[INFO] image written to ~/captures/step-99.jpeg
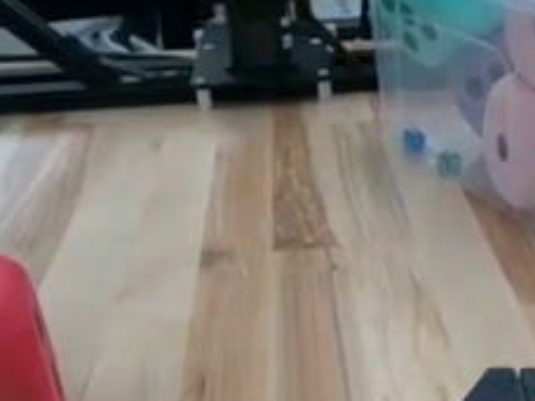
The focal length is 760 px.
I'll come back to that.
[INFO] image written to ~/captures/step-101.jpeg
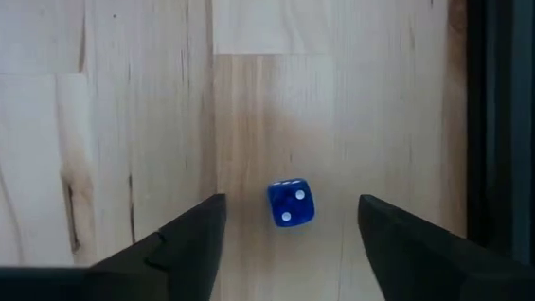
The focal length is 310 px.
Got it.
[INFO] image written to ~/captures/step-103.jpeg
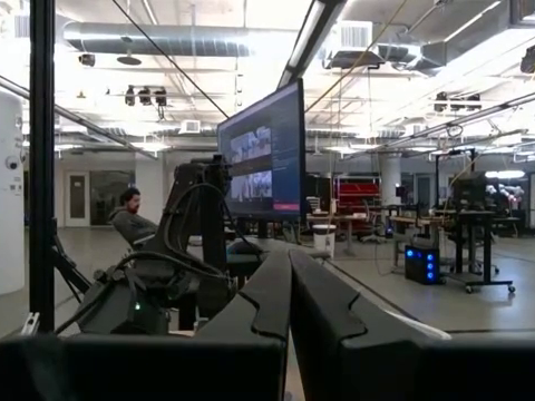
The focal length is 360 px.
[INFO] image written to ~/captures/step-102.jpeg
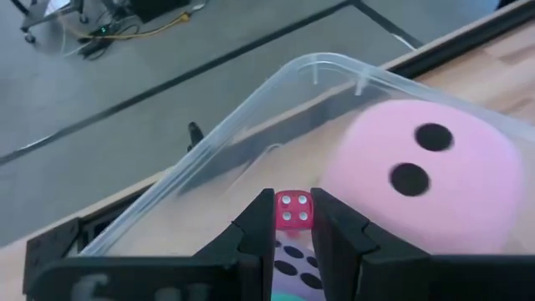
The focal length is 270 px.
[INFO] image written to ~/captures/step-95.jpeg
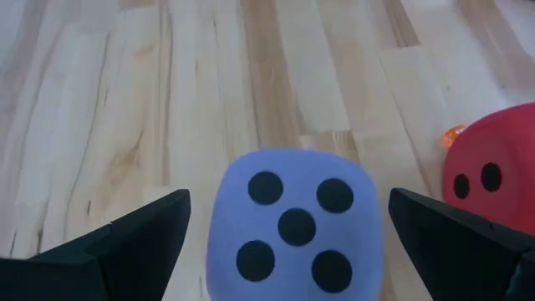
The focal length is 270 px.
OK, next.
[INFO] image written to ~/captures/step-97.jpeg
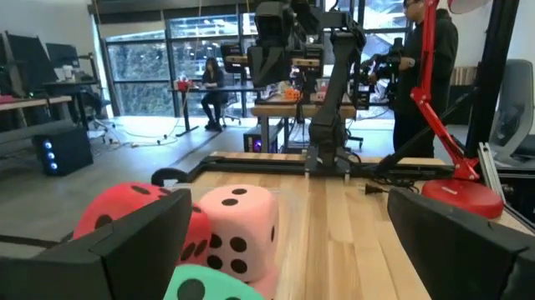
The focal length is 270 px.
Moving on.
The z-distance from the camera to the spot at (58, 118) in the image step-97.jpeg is 352 cm.
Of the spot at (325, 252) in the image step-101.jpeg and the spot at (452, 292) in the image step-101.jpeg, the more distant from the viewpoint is the spot at (325, 252) in the image step-101.jpeg.
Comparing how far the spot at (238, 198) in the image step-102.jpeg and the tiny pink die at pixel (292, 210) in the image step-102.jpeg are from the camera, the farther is the spot at (238, 198) in the image step-102.jpeg.
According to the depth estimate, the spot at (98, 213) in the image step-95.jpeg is 21 cm from the camera.
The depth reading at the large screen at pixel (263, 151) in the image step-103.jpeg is 126 cm.
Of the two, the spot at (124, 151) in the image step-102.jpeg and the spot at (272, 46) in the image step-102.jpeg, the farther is the spot at (272, 46) in the image step-102.jpeg.
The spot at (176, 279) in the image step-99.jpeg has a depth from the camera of 46 cm.
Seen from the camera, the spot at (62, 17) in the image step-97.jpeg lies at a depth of 440 cm.
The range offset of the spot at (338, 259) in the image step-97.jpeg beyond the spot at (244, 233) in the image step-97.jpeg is 18 cm.
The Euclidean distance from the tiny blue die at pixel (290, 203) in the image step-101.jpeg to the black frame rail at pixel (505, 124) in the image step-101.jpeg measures 8 cm.
